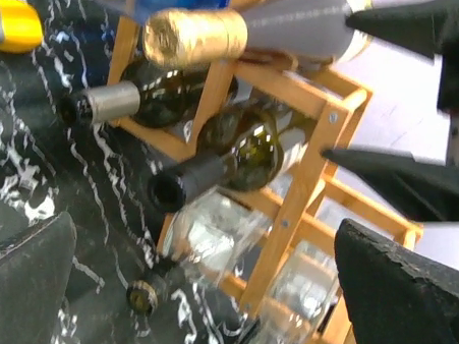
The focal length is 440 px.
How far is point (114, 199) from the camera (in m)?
0.45
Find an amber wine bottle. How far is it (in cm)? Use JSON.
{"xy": [252, 137], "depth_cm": 34.0}
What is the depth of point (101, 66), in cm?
47.8
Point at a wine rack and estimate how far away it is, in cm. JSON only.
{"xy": [322, 95], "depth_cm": 34.6}
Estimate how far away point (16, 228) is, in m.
0.35
